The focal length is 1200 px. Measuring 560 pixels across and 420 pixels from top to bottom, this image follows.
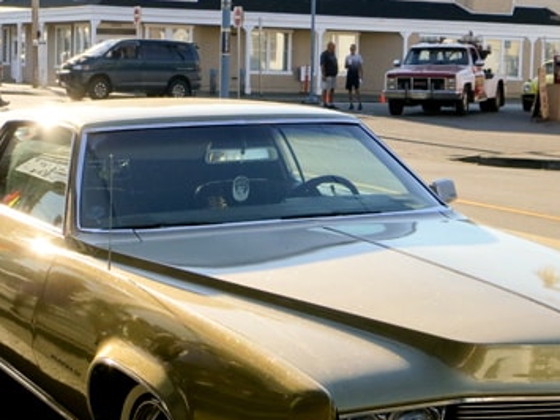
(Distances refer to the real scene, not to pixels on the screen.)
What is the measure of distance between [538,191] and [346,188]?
11085 millimetres

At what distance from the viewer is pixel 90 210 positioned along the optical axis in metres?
4.52

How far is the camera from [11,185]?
5.33m

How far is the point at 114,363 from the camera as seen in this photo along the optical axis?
3747 mm

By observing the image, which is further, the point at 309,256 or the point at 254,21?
the point at 254,21

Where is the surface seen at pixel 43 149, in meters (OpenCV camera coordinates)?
(-1.01, -0.26, 5.12)

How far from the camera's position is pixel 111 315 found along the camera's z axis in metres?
3.89

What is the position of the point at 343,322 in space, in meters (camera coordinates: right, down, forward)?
(0.18, 0.33, 3.48)

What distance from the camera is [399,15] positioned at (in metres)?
50.0

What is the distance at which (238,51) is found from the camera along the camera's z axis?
157ft

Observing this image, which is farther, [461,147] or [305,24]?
[305,24]

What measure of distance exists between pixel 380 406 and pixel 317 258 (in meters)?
1.07

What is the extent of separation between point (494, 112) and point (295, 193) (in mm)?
33347

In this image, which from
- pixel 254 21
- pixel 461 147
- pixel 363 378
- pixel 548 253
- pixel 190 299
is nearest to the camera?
pixel 363 378

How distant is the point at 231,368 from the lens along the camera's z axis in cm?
328

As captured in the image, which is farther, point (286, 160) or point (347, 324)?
point (286, 160)

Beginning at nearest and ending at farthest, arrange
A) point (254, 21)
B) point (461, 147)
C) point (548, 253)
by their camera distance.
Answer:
point (548, 253) → point (461, 147) → point (254, 21)

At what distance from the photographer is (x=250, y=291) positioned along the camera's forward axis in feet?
12.3

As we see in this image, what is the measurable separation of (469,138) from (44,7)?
28450 millimetres

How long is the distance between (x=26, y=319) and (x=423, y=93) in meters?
29.7

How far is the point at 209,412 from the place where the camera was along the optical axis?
3.32 metres

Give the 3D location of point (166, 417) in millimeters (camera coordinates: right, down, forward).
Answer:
(-344, 628, 3666)

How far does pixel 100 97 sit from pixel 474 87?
11.4 m
